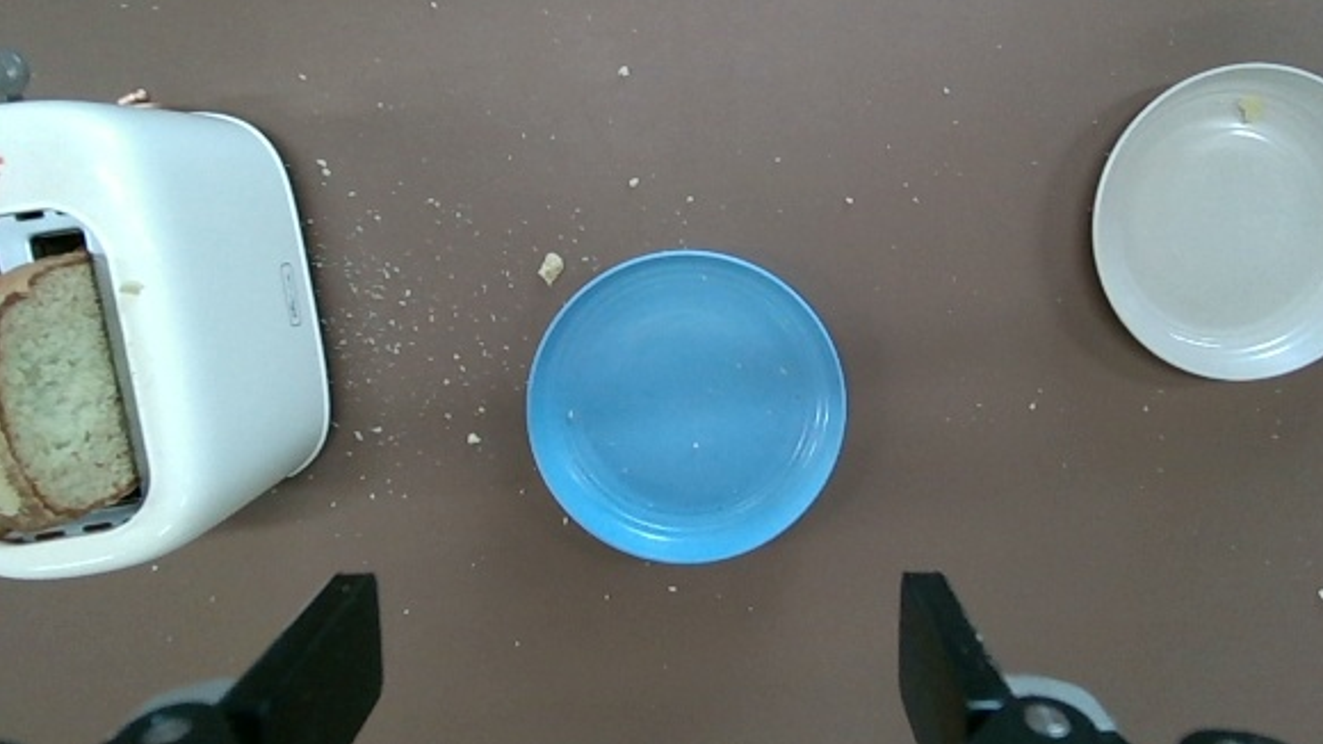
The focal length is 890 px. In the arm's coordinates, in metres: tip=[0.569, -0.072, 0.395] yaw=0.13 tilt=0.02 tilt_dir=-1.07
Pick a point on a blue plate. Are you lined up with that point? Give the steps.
Blue plate: at (687, 402)
Where the gripper would land: (678, 290)
Gap right in the picture: about 0.005 m
Gap up in the picture: about -0.073 m
Picture right, in the arm's axes = (cos(yaw), sin(yaw)) = (cos(0.13), sin(0.13)) = (0.992, 0.130)
Picture up, in the arm's axes = (-sin(yaw), cos(yaw)) = (-0.130, 0.992)
Move = gap right * picture right + gap up * picture up = 0.005 * (0.992, 0.130) + (-0.073) * (-0.130, 0.992) = (0.014, -0.072) m
Goal = tip + move = (0.569, -0.072) + (0.014, -0.072) = (0.583, -0.144) m
Distance to move = sqrt(0.014^2 + (-0.072)^2) = 0.073 m
Lined up (within 0.02 m)? 0.073 >= 0.02, so no
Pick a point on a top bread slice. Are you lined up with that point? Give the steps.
Top bread slice: at (44, 425)
Where the gripper would land: (678, 290)
Gap right in the picture: about -0.255 m
Gap up in the picture: about -0.021 m
Picture right, in the arm's axes = (cos(yaw), sin(yaw)) = (cos(0.13), sin(0.13)) = (0.992, 0.130)
Picture up, in the arm's axes = (-sin(yaw), cos(yaw)) = (-0.130, 0.992)
Move = gap right * picture right + gap up * picture up = -0.255 * (0.992, 0.130) + (-0.021) * (-0.130, 0.992) = (-0.250, -0.054) m
Goal = tip + move = (0.569, -0.072) + (-0.250, -0.054) = (0.319, -0.126) m
Distance to move = sqrt((-0.250)^2 + (-0.054)^2) = 0.256 m
Lined up (within 0.02 m)? 0.256 >= 0.02, so no
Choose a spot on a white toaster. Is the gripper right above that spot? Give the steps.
White toaster: at (176, 197)
Where the gripper would land: (678, 290)
Gap right in the picture: about -0.234 m
Gap up in the picture: about 0.069 m
Picture right, in the arm's axes = (cos(yaw), sin(yaw)) = (cos(0.13), sin(0.13)) = (0.992, 0.130)
Picture up, in the arm's axes = (-sin(yaw), cos(yaw)) = (-0.130, 0.992)
Move = gap right * picture right + gap up * picture up = -0.234 * (0.992, 0.130) + 0.069 * (-0.130, 0.992) = (-0.241, 0.038) m
Goal = tip + move = (0.569, -0.072) + (-0.241, 0.038) = (0.328, -0.034) m
Distance to move = sqrt((-0.241)^2 + 0.038^2) = 0.244 m
Lined up (within 0.02 m)? 0.244 >= 0.02, so no
